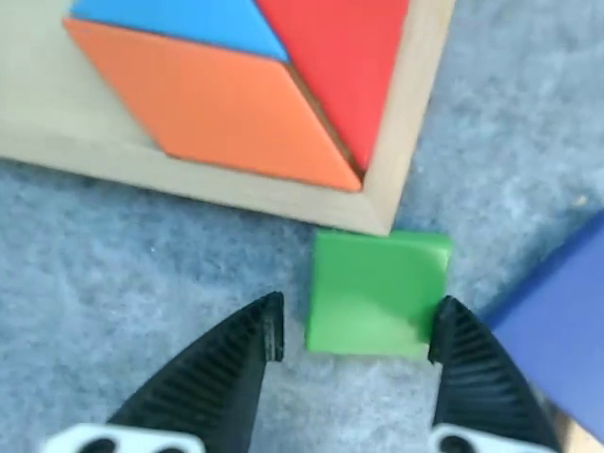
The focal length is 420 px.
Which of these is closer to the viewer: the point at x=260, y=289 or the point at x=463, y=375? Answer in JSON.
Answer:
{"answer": "point at x=463, y=375"}
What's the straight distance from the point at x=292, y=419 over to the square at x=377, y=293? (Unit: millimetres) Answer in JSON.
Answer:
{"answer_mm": 56}
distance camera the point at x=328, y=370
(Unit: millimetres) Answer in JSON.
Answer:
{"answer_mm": 130}
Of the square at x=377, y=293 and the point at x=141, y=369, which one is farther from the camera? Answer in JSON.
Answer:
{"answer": "point at x=141, y=369"}
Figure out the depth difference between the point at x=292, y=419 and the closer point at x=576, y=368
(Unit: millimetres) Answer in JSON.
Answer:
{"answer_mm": 20}
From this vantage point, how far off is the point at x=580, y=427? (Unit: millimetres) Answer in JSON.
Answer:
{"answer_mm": 124}
